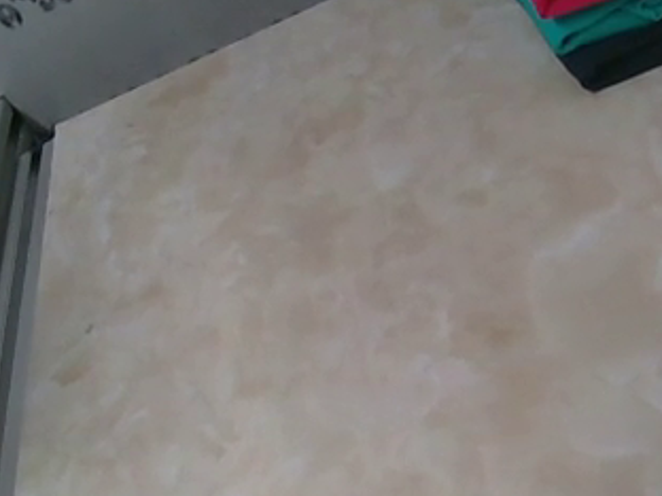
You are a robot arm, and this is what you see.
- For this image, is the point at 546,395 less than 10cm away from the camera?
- no
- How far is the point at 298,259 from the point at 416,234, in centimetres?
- around 5.2cm
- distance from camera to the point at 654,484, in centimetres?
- around 22.0cm
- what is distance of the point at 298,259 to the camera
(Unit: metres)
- around 0.349m
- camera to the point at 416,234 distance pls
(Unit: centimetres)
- around 33.0cm
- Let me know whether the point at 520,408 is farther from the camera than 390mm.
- no
